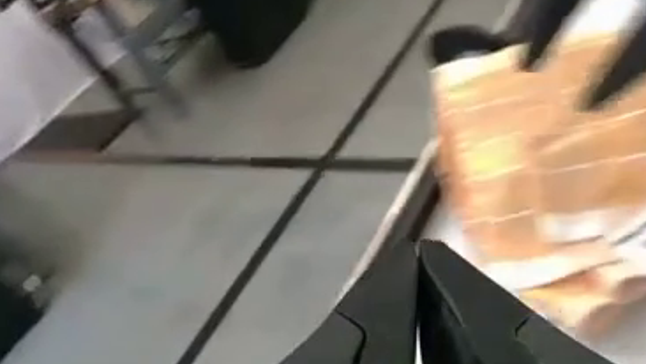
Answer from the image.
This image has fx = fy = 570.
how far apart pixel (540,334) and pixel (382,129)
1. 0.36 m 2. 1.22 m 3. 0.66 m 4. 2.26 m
4
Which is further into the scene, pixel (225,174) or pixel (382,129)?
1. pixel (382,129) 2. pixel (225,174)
2
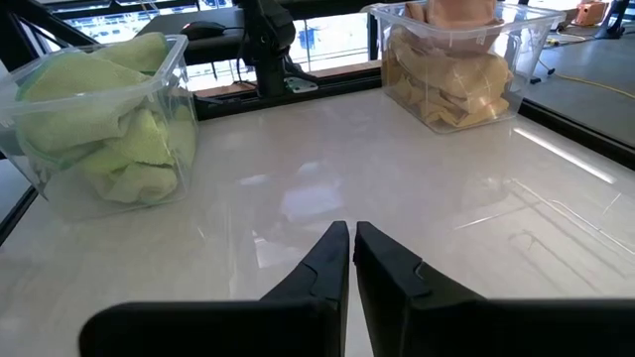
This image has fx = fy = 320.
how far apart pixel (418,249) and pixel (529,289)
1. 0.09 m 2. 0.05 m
1
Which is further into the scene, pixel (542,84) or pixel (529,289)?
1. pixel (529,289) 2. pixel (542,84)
2
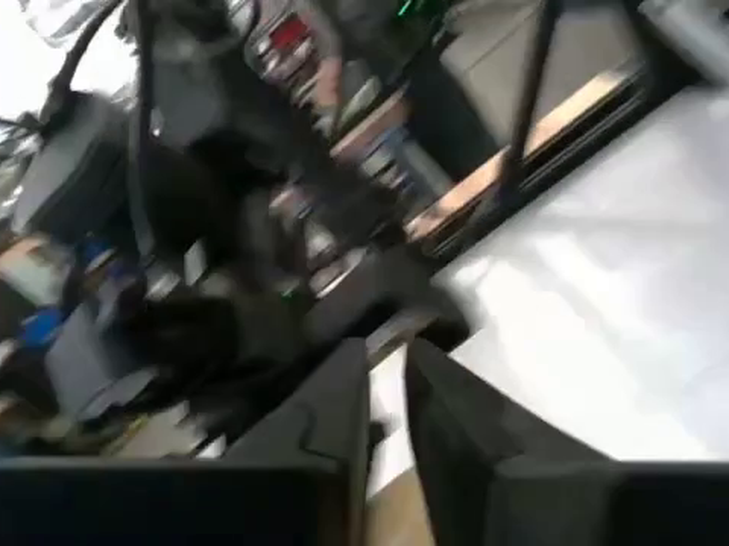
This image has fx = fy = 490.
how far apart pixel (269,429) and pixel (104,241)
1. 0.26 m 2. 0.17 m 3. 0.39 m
2
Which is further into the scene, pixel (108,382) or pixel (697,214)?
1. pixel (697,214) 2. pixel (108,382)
1
